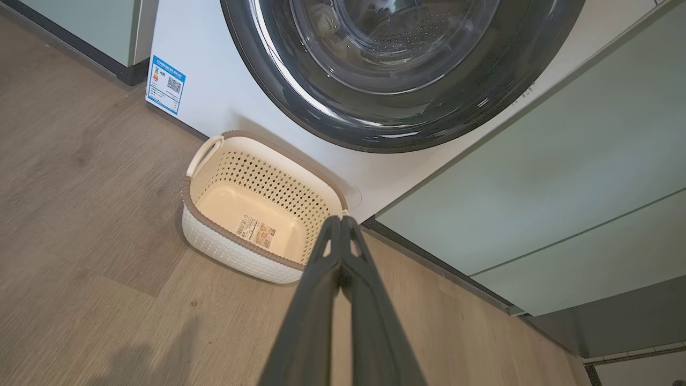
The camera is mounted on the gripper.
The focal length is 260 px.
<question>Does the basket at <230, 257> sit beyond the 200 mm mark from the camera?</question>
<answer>Yep.</answer>
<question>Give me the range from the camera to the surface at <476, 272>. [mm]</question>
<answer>The surface at <476, 272> sits about 812 mm away.</answer>
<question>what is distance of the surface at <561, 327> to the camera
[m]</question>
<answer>The surface at <561, 327> sits about 1.002 m away.</answer>
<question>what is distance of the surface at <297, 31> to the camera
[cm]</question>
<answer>Roughly 41.2 cm.</answer>
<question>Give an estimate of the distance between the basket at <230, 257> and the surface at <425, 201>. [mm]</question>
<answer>433 mm</answer>
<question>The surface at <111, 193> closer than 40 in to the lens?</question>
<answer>Yep.</answer>
